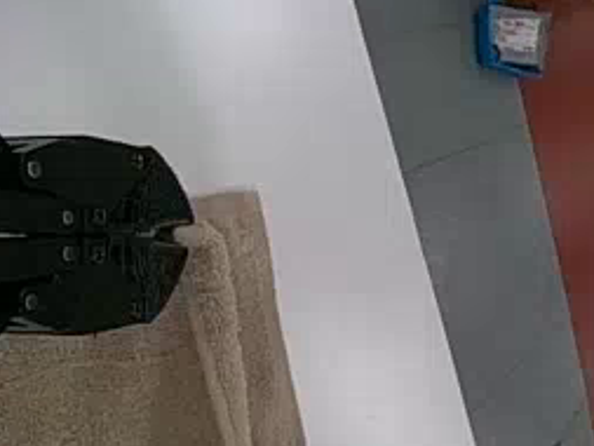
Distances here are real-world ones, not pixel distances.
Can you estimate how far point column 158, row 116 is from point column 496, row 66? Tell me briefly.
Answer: About 169.2 cm.
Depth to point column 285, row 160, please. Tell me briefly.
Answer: About 33.7 cm.
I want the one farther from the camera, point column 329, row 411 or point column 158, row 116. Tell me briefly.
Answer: point column 329, row 411
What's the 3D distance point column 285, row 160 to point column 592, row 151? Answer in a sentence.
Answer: That's roughly 231.7 cm.
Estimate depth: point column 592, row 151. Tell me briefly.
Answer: 219.0 cm.
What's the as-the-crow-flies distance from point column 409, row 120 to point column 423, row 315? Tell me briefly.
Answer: Roughly 121.9 cm in a straight line.
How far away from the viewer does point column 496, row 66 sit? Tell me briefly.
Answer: Maybe 171.7 cm.
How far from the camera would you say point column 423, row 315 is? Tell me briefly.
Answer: 39.9 cm.
